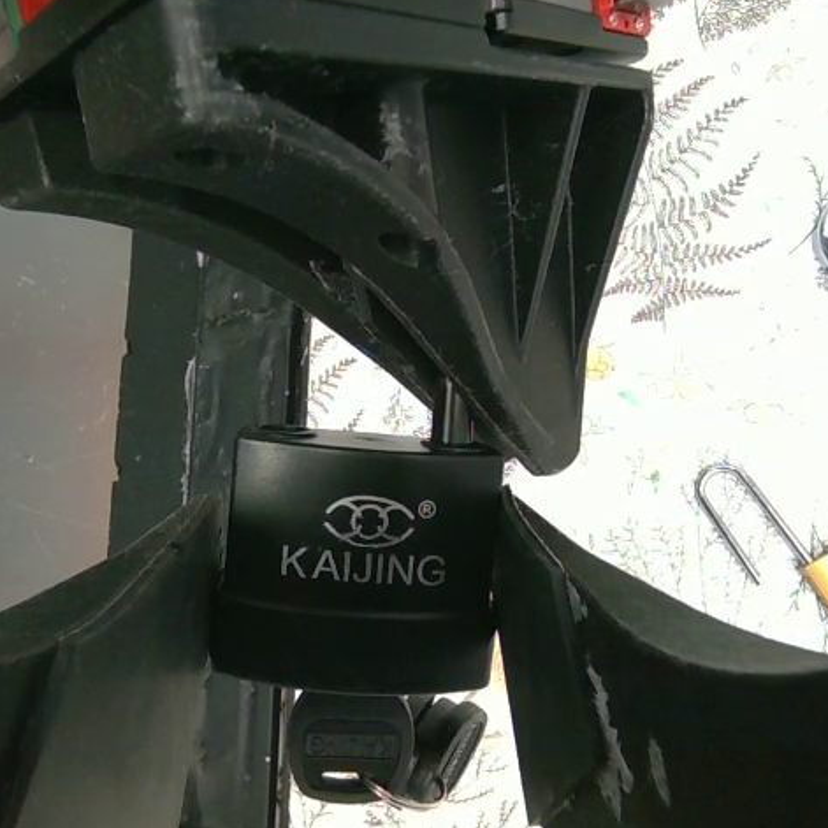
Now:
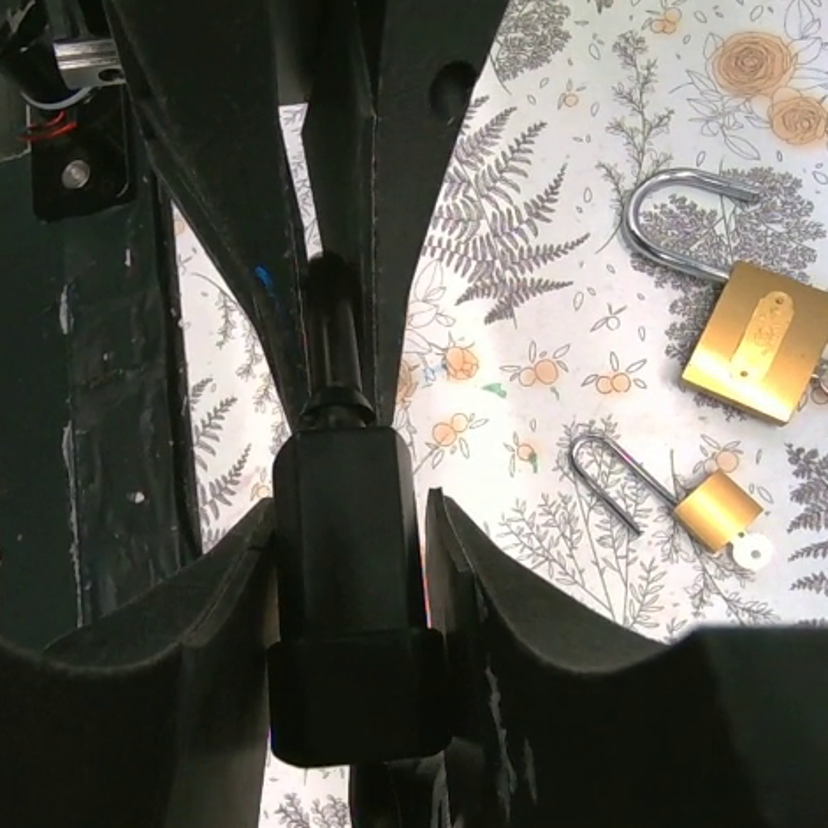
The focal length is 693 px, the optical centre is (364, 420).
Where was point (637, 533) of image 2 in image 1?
[756, 581]
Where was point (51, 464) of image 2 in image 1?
[173, 394]
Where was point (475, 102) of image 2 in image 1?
[667, 67]
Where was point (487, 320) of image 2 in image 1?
[634, 320]
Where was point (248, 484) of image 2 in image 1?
hidden
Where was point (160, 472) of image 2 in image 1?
[273, 419]
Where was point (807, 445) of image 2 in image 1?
out of view
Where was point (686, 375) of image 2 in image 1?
out of view
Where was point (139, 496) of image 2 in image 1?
hidden
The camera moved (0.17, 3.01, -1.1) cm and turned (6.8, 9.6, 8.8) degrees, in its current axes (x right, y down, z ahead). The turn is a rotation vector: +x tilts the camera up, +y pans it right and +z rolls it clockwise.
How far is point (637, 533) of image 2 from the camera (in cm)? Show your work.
Same point in image 1: (756, 581)
Lens distortion: small
With the camera's turn undone = (756, 581) rotated by (-6.8, -9.6, -8.8) degrees = (648, 603)
Parallax in y = 603 − 533 = 70 px
Pixels from centre = 603 − 420 = 183 px
Depth = (focal length × move down − pixels from centre × move ahead) ÷ parallax = (693 × 3.01 − 183 × (-1.1)) ÷ 70 = (2085.93 − (-201.3)) ÷ 70 = 2287.23 ÷ 70 = 32.7 cm
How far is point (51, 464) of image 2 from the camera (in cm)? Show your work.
Same point in image 1: (173, 394)
Lens distortion: small
With the camera's turn undone = (173, 394) rotated by (-6.8, -9.6, -8.8) degrees = (44, 518)
Parallax in y = 518 − 464 = 54 px
Pixels from centre = 518 − 420 = 98 px
Depth = (focal length × move down − pixels from centre × move ahead) ÷ parallax = (693 × 3.01 − 98 × (-1.1)) ÷ 54 = (2085.93 − (-107.8)) ÷ 54 = 2193.73 ÷ 54 = 40.6 cm
